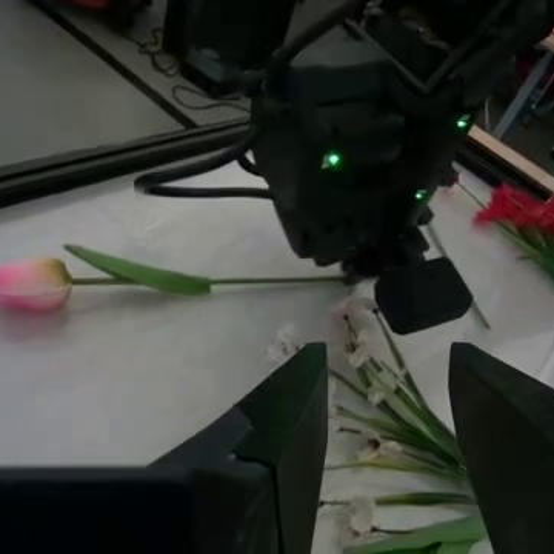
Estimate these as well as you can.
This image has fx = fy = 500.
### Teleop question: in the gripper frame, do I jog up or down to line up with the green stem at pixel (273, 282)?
down

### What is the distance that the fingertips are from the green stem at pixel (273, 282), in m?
0.303 m

